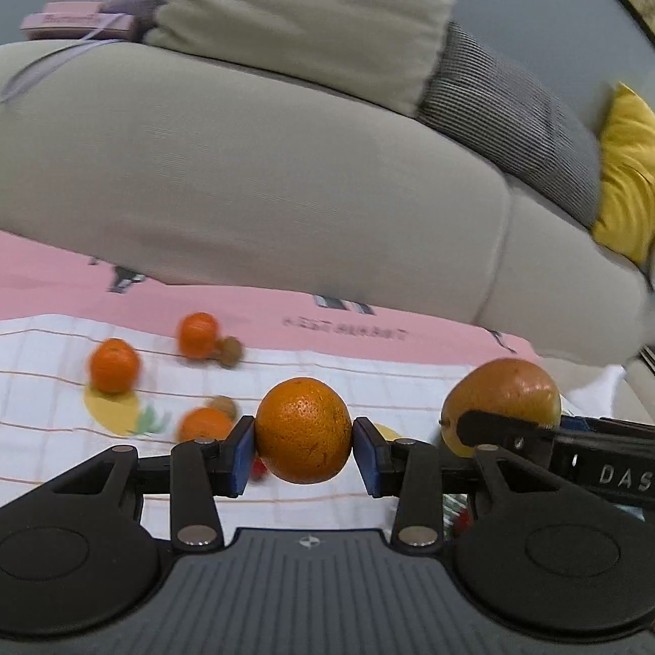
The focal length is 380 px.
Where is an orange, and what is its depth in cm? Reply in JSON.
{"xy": [302, 426], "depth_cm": 13.0}
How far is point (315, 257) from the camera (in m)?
0.489
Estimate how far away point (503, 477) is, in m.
0.076
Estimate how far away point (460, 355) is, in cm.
50.6
